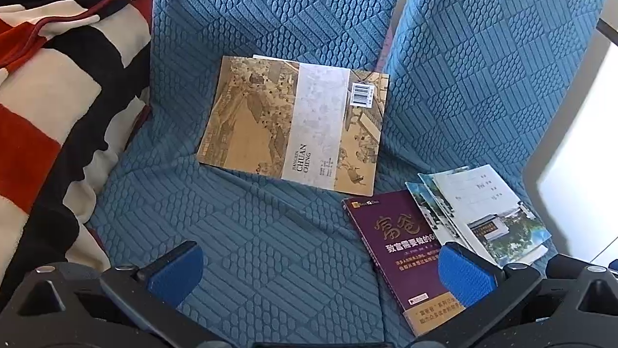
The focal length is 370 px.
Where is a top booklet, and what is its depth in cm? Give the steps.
Pixel: (306, 124)
Edge pixels: (212, 111), (380, 135)
Size in pixels = √((380 − 212)² + (135 − 111)²) = 170 px
Actual size ≈ 28.0 cm
Distance = focal length × actual size ÷ size in pixels = 370 × 28.0 ÷ 170 = 60.9 cm
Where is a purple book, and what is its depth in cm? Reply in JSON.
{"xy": [399, 239], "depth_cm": 50.1}
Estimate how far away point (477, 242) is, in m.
0.514
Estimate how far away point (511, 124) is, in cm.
62.2
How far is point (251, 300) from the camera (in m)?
0.398
